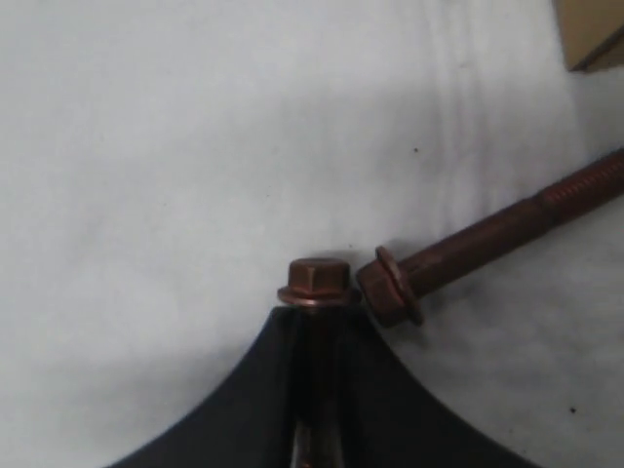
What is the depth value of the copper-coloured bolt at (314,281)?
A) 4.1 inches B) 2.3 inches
A)

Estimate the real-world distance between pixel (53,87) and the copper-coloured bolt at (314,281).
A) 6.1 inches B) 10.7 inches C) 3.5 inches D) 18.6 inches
C)

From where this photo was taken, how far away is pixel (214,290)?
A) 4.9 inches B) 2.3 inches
A)

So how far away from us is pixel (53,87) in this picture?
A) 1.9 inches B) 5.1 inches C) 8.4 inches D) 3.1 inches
B)

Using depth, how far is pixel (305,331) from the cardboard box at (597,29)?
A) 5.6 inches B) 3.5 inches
B)

